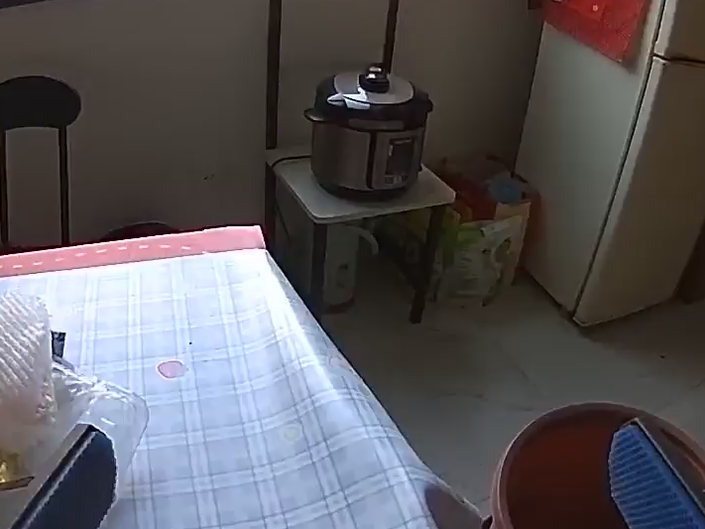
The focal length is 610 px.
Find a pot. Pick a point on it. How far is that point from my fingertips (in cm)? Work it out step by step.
Where the fingertips would meet: pixel (363, 418), depth ~ 12.9 cm
Pot: pixel (369, 120), depth ~ 133.0 cm
Forward = object depth - fingertip depth = 133.0 - 12.9 = 120.1 cm
Right of the fingertips ~ 2.4 cm
Down from the fingertips ~ -32.3 cm
Straight-line distance = sqrt(forward**2 + right**2 + down**2) = sqrt(120.1**2 + 2.4**2 + (-32.3)**2) = 124.4 cm
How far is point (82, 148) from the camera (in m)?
1.44
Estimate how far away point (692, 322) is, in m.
1.87
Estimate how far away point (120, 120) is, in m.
1.45
